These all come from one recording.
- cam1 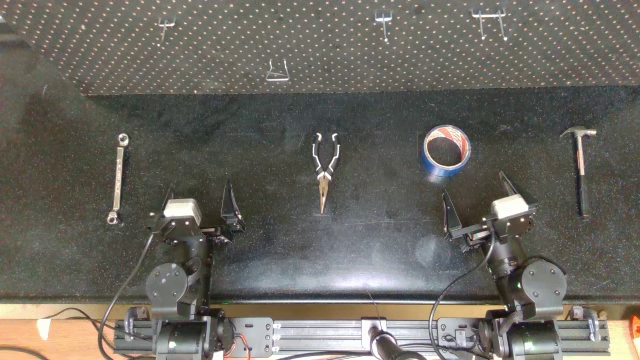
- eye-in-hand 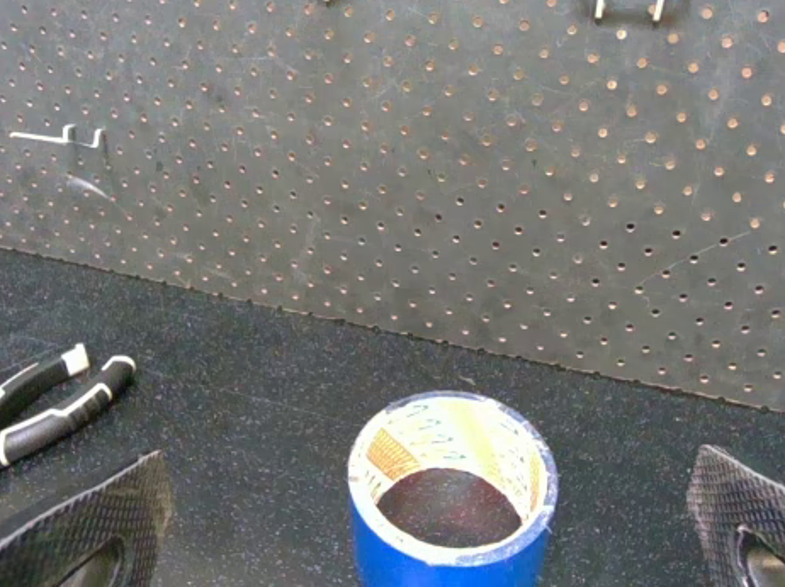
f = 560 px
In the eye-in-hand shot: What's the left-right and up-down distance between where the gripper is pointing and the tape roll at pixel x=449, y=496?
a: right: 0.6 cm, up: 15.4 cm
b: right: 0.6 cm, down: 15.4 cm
b
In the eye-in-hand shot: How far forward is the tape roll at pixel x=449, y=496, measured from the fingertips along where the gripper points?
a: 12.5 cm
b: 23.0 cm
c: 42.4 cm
a
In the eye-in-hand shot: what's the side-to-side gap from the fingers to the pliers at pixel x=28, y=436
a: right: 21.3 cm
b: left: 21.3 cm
b
